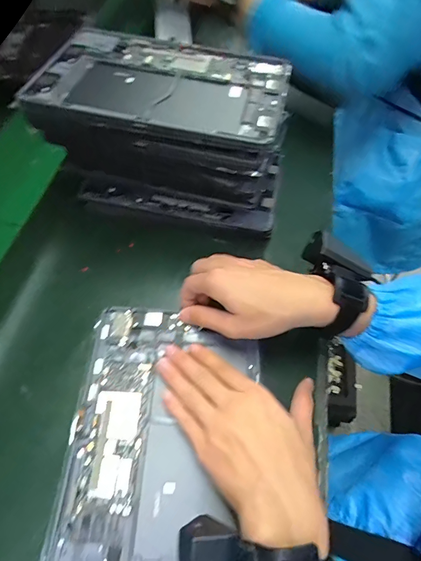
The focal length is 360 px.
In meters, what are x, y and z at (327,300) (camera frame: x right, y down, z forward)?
(0.103, 0.017, 0.318)

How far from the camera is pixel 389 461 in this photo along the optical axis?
42.2 cm

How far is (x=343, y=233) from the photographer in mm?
755

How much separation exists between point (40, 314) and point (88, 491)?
0.18 m

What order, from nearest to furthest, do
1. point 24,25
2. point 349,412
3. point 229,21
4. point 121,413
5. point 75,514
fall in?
1. point 75,514
2. point 121,413
3. point 229,21
4. point 24,25
5. point 349,412

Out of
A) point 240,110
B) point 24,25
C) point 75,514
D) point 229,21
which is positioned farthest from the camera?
point 24,25

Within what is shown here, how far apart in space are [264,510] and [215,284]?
7.29 inches

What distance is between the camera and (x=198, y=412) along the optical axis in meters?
0.32

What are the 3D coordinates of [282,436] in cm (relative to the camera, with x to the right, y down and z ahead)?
(5.6, 12.2, 28.1)

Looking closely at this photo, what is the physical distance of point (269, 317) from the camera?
0.32 meters

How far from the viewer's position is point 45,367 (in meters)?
0.36

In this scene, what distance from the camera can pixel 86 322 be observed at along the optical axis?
39.8cm

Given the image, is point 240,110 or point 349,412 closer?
point 240,110

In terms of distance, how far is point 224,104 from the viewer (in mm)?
379

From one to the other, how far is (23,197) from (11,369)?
0.25m

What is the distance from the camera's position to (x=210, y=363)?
0.35 metres

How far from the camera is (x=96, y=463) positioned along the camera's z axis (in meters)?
0.31

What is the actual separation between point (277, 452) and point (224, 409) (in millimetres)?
56

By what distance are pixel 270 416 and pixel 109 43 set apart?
44.4cm

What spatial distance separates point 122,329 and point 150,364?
0.161ft

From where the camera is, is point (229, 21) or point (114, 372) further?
point (229, 21)

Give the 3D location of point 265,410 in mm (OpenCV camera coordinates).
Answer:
(45, 106, 294)

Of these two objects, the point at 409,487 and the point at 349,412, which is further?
the point at 349,412
